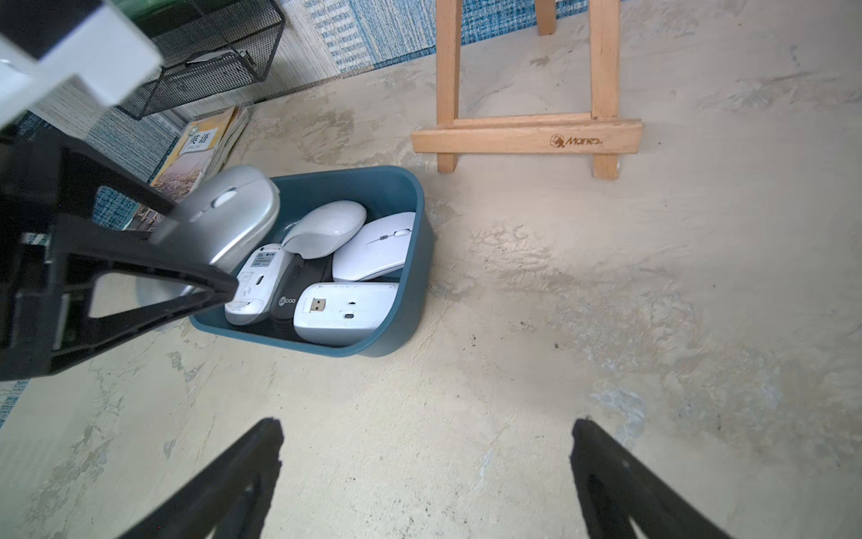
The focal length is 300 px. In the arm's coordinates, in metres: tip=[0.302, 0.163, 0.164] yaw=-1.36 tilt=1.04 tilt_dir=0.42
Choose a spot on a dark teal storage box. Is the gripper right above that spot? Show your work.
Dark teal storage box: pixel (384, 187)
Spot straight below the gripper: (499, 452)
Error right in the image ≈ -0.080 m
Error up in the image ≈ 0.213 m
Image right, in the arm's axes = (cos(yaw), sin(yaw)) = (cos(-1.36), sin(-1.36)) = (0.209, -0.978)
Image up, in the arm's axes = (-sin(yaw), cos(yaw)) = (0.978, 0.209)
Move = error right * image right + error up * image up = -0.080 * (0.209, -0.978) + 0.213 * (0.978, 0.209) = (0.192, 0.123) m
New position = tip + move = (0.302, 0.163) + (0.192, 0.123) = (0.494, 0.286) m
Length of the move = sqrt(0.192^2 + 0.123^2) = 0.228 m
Lined up (within 0.02 m)? 0.228 >= 0.02, so no
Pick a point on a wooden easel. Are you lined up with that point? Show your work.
Wooden easel: pixel (594, 131)
Spot straight below the gripper: (499, 452)
Error right in the image ≈ 0.104 m
Error up in the image ≈ 0.196 m
Image right, in the arm's axes = (cos(yaw), sin(yaw)) = (cos(-1.36), sin(-1.36)) = (0.209, -0.978)
Image up, in the arm's axes = (-sin(yaw), cos(yaw)) = (0.978, 0.209)
Move = error right * image right + error up * image up = 0.104 * (0.209, -0.978) + 0.196 * (0.978, 0.209) = (0.213, -0.061) m
New position = tip + move = (0.302, 0.163) + (0.213, -0.061) = (0.515, 0.102) m
Length of the move = sqrt(0.213^2 + (-0.061)^2) = 0.222 m
Lined up (within 0.02 m)? 0.222 >= 0.02, so no
